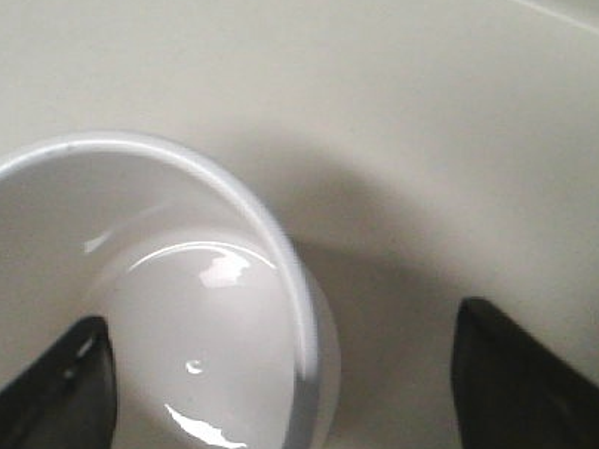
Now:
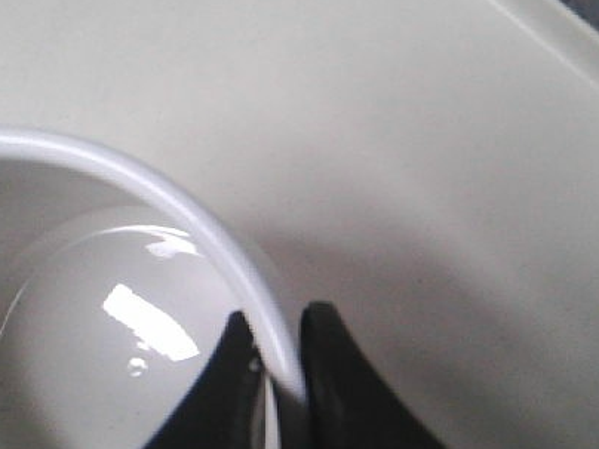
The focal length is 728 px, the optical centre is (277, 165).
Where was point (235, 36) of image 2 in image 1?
[159, 54]
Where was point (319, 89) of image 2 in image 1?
[252, 81]
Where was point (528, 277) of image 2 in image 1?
[506, 205]
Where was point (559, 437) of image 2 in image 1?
[583, 360]
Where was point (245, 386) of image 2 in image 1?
on the gripper
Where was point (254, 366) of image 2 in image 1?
on the gripper
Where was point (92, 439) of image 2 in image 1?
out of view
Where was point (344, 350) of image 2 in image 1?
on the gripper
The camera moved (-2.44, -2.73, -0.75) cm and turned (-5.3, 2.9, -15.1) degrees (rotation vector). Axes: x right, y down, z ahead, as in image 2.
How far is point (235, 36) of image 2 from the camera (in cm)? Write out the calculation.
Same point in image 1: (159, 54)
Lens distortion: small
Corrected for the turn = (159, 54) rotated by (5.3, -2.9, 15.1) degrees = (162, -49)
Parallax in y = -49 - 36 = -85 px
Pixels from centre = -49 - 165 = -214 px
Depth = (focal length * move down - pixels from centre * move ahead) / parallax = (728 * (-2.73) - (-214) * (-0.75)) / (-85) = (-1987.44 - 160.5) / (-85) = -2147.94 / (-85) = 25.3 cm
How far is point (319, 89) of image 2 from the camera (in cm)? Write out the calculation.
Same point in image 1: (252, 81)
Lens distortion: small
Corrected for the turn = (252, 81) rotated by (5.3, -2.9, 15.1) degrees = (247, 4)
Parallax in y = 4 - 89 = -85 px
Pixels from centre = 4 - 165 = -161 px
Depth = (focal length * move down - pixels from centre * move ahead) / parallax = (728 * (-2.73) - (-161) * (-0.75)) / (-85) = (-1987.44 - 120.75) / (-85) = -2108.19 / (-85) = 24.8 cm
